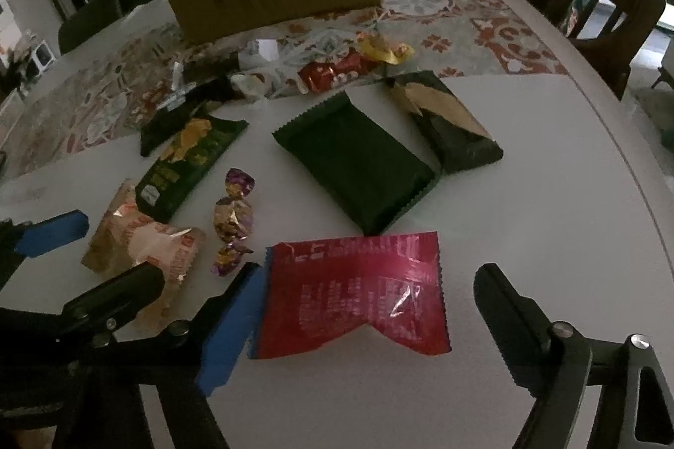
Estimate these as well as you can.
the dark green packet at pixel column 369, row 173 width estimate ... 45 millimeters.
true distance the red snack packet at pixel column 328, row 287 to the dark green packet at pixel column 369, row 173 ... 65 millimeters.
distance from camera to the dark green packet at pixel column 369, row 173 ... 153 millimeters.
